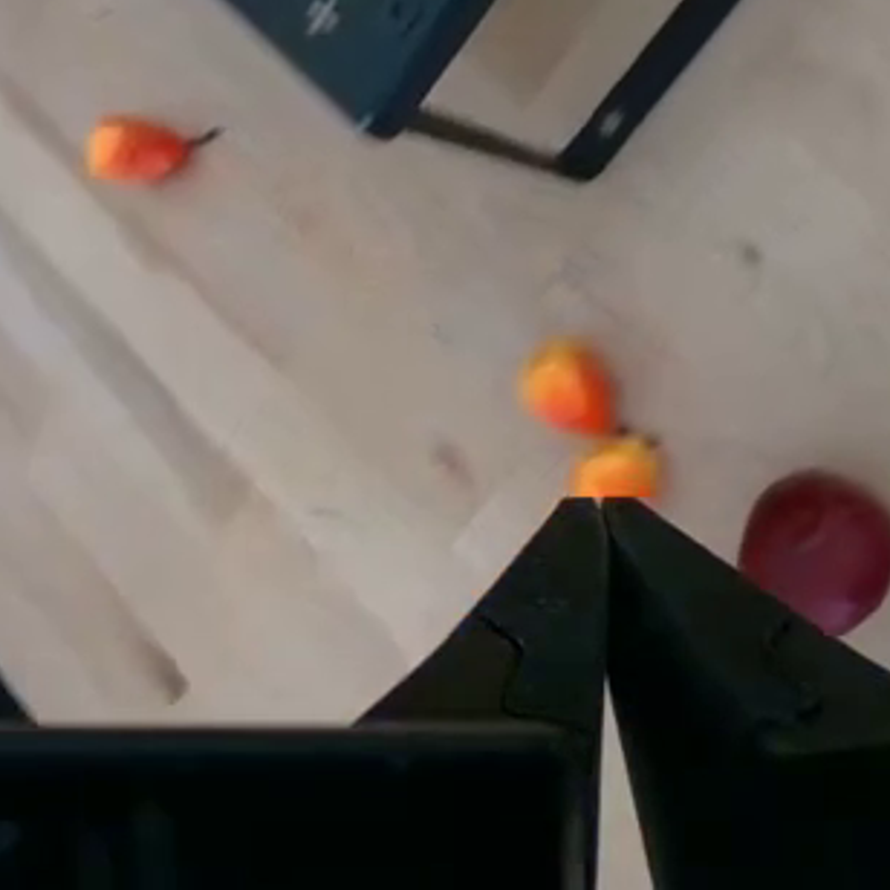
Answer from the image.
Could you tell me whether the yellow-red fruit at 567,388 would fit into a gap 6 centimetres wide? yes
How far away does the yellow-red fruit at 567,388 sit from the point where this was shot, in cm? 29.6 centimetres
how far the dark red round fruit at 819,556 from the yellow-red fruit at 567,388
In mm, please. 90 millimetres
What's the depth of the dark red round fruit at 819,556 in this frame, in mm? 257 millimetres
